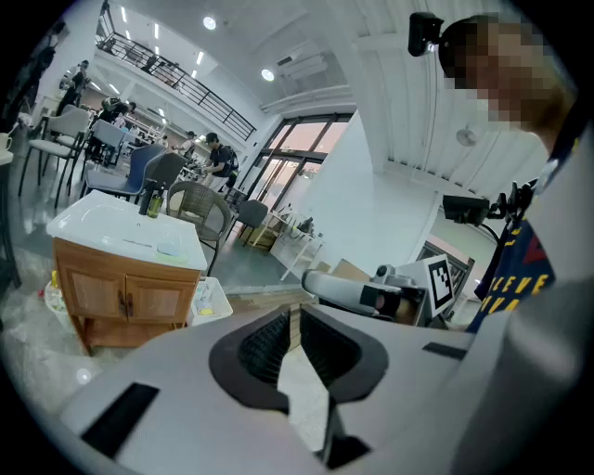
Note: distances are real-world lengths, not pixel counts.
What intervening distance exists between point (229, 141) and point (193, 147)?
2.033 metres

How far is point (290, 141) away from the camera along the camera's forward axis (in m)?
4.158

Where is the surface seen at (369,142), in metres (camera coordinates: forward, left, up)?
(1.664, -1.050, 1.338)

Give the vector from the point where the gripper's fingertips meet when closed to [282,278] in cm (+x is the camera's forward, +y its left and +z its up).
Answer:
(185.4, 21.3, -57.8)

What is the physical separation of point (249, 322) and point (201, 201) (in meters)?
1.308

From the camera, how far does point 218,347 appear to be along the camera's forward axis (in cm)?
4.8

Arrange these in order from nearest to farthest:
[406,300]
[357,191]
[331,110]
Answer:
[406,300] → [357,191] → [331,110]

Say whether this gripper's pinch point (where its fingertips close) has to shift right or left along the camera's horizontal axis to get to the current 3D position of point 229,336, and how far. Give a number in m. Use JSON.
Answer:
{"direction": "left", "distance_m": 0.042}

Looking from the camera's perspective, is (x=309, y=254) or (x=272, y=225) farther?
(x=272, y=225)

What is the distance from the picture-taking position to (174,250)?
438 millimetres

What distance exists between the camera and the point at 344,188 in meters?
2.436

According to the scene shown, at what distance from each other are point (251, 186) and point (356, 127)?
3548 millimetres

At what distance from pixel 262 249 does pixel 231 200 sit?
285.7 cm

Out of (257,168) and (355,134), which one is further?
(257,168)

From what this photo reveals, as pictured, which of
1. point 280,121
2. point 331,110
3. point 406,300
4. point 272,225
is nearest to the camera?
point 406,300

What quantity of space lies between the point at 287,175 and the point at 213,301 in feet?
12.017

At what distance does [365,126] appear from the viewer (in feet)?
4.709

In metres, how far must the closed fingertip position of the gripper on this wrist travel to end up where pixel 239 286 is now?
1.570

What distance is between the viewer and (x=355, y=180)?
92.87 inches

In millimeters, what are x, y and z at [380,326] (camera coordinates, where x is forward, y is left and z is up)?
(62, -46, -50)

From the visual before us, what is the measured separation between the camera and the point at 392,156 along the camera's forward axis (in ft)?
6.194

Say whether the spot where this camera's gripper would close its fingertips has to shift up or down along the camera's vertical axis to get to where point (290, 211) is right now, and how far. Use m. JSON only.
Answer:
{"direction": "up", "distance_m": 0.467}

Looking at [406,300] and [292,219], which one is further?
[292,219]

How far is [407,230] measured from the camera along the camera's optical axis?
173.6 cm

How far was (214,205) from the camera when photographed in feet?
3.800

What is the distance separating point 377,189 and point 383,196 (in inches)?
6.51

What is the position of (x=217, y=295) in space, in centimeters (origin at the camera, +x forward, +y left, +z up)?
(93.0, 59.9, -45.8)
